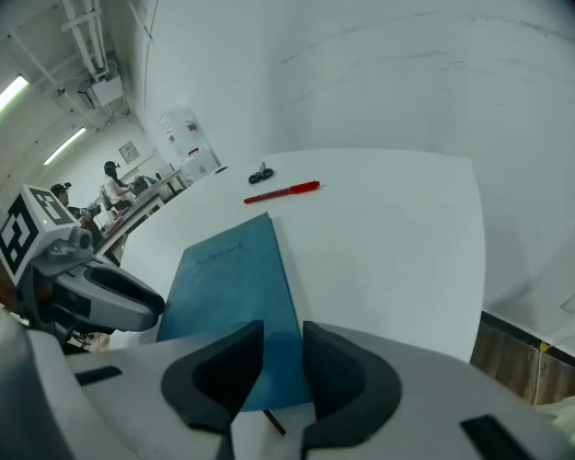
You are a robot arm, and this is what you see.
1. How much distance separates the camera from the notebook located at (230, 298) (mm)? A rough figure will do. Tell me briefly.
About 139 millimetres.
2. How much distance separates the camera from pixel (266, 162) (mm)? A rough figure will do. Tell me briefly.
About 498 millimetres.
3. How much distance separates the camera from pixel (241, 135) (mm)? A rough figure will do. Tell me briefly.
About 961 millimetres.
